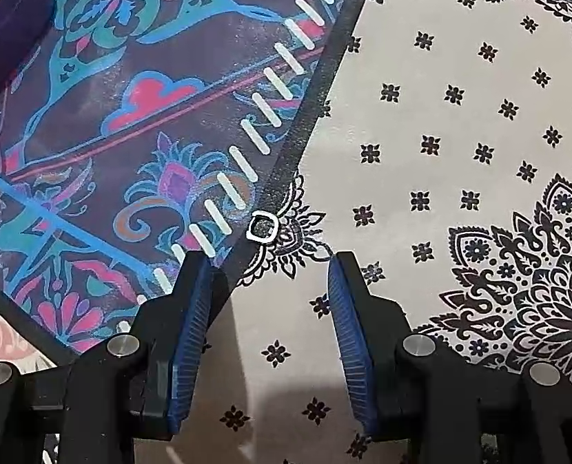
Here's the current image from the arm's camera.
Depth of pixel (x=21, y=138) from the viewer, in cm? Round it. 15 centimeters
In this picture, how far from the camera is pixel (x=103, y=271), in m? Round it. 0.13 meters
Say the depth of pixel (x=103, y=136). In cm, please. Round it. 15 centimeters
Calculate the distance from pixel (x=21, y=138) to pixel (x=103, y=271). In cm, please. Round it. 7 centimeters
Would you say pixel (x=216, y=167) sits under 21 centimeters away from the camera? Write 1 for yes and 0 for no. 1
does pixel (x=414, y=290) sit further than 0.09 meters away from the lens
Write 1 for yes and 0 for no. 1
